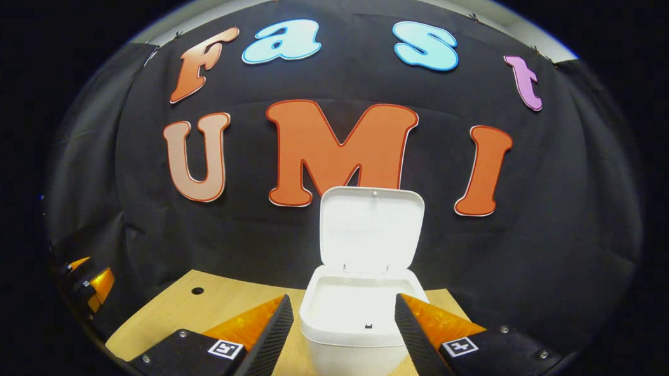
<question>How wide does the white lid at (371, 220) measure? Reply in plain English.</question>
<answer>Around 18.8cm, I'd say.</answer>
